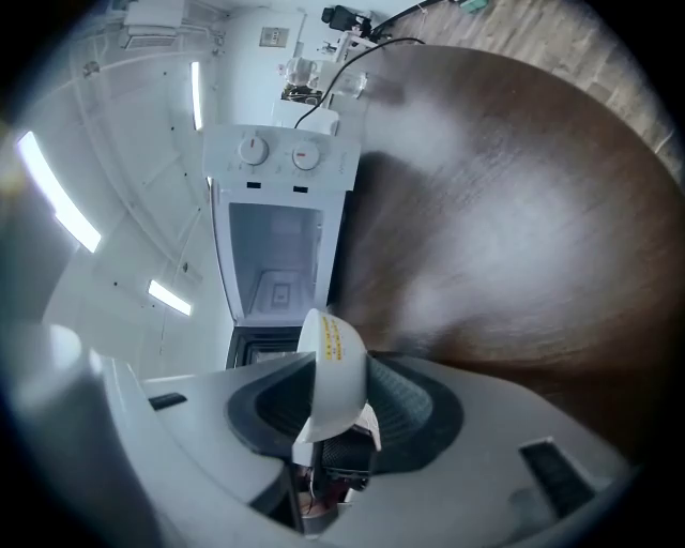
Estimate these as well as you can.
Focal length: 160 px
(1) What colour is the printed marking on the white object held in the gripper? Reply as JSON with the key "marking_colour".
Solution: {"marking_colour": "yellow"}
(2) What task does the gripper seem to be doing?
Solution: It seems to be holding a white object in front of an open microwave, perhaps to put it in or take it out.
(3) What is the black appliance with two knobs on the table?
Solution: The appliance with two knobs is white, not black, and it looks like a microwave.
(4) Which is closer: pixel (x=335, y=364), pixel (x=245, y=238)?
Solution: Pixel (x=335, y=364).
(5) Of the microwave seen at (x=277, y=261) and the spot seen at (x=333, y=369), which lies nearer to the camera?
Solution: The spot seen at (x=333, y=369).
